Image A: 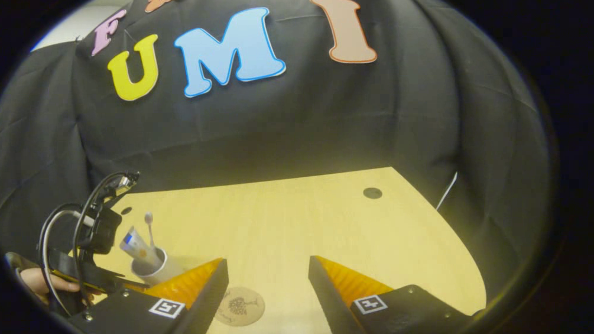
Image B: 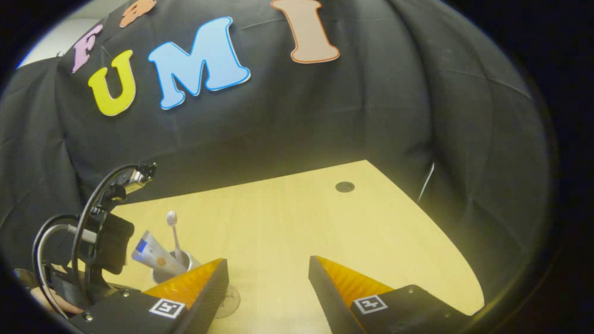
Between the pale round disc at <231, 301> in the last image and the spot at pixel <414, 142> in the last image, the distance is 75 cm.
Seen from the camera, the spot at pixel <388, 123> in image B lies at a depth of 58 cm.
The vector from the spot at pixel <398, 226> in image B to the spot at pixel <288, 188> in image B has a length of 34 cm.
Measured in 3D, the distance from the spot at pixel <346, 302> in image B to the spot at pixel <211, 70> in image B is 65 cm.
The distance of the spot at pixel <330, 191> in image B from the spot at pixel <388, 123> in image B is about 33 cm.
